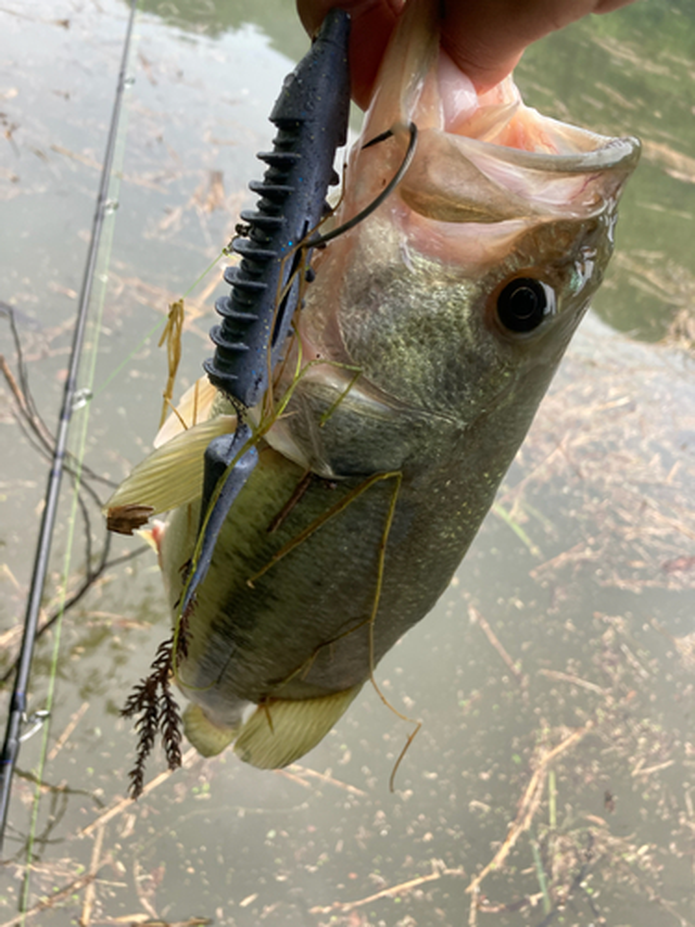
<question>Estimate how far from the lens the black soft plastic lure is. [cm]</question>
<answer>20.2 centimetres</answer>
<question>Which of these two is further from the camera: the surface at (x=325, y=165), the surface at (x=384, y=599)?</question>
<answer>the surface at (x=384, y=599)</answer>
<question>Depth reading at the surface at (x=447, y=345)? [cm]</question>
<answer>22.8 centimetres</answer>
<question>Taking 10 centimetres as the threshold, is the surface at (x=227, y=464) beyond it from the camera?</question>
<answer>yes</answer>
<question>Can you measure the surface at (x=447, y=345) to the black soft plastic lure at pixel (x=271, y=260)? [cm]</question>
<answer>4.7 centimetres</answer>
